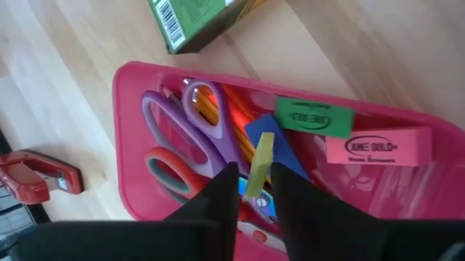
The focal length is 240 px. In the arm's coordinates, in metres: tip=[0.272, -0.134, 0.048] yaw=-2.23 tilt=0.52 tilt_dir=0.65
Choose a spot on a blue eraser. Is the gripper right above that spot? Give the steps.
Blue eraser: pixel (285, 156)
Where the gripper would land: (283, 150)
Offset right in the picture ≈ 0.001 m
Offset up in the picture ≈ -0.004 m
Picture right, in the arm's axes = (cos(yaw), sin(yaw)) = (cos(-2.23), sin(-2.23)) = (-0.612, -0.790)
Picture up, in the arm's axes = (-sin(yaw), cos(yaw)) = (0.790, -0.612)
Move = offset right × picture right + offset up × picture up = 0.001 × (-0.612, -0.790) + (-0.004) × (0.790, -0.612) = (-0.004, 0.002) m
Target = tip + move = (0.272, -0.134) + (-0.004, 0.002) = (0.268, -0.132) m
Length of the move = √((-0.004)² + 0.002²) = 0.004 m
Lined up (within 0.02 m)? 0.004 < 0.02, so yes
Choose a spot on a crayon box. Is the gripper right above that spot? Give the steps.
Crayon box: pixel (197, 20)
Where the gripper would land: (283, 150)
Offset right in the picture ≈ -0.054 m
Offset up in the picture ≈ 0.078 m
Picture right, in the arm's axes = (cos(yaw), sin(yaw)) = (cos(-2.23), sin(-2.23)) = (-0.612, -0.790)
Picture up, in the arm's axes = (-sin(yaw), cos(yaw)) = (0.790, -0.612)
Move = offset right × picture right + offset up × picture up = -0.054 × (-0.612, -0.790) + 0.078 × (0.790, -0.612) = (0.095, -0.005) m
Target = tip + move = (0.272, -0.134) + (0.095, -0.005) = (0.367, -0.139) m
Length of the move = √(0.095² + (-0.005)²) = 0.095 m
Lined up (within 0.02 m)? 0.095 ≥ 0.02, so no
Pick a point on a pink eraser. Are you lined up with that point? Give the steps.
Pink eraser: pixel (383, 147)
Where the gripper would land: (283, 150)
Offset right in the picture ≈ 0.052 m
Offset up in the picture ≈ 0.008 m
Picture right, in the arm's axes = (cos(yaw), sin(yaw)) = (cos(-2.23), sin(-2.23)) = (-0.612, -0.790)
Picture up, in the arm's axes = (-sin(yaw), cos(yaw)) = (0.790, -0.612)
Move = offset right × picture right + offset up × picture up = 0.052 × (-0.612, -0.790) + 0.008 × (0.790, -0.612) = (-0.026, -0.046) m
Target = tip + move = (0.272, -0.134) + (-0.026, -0.046) = (0.246, -0.180) m
Length of the move = √((-0.026)² + (-0.046)²) = 0.053 m
Lined up (within 0.02 m)? 0.053 ≥ 0.02, so no
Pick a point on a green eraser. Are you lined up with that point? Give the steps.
Green eraser: pixel (312, 118)
Where the gripper would land: (283, 150)
Offset right in the picture ≈ 0.015 m
Offset up in the picture ≈ 0.020 m
Picture right, in the arm's axes = (cos(yaw), sin(yaw)) = (cos(-2.23), sin(-2.23)) = (-0.612, -0.790)
Picture up, in the arm's axes = (-sin(yaw), cos(yaw)) = (0.790, -0.612)
Move = offset right × picture right + offset up × picture up = 0.015 × (-0.612, -0.790) + 0.020 × (0.790, -0.612) = (0.007, -0.024) m
Target = tip + move = (0.272, -0.134) + (0.007, -0.024) = (0.279, -0.158) m
Length of the move = √(0.007² + (-0.024)²) = 0.025 m
Lined up (within 0.02 m)? 0.025 ≥ 0.02, so no
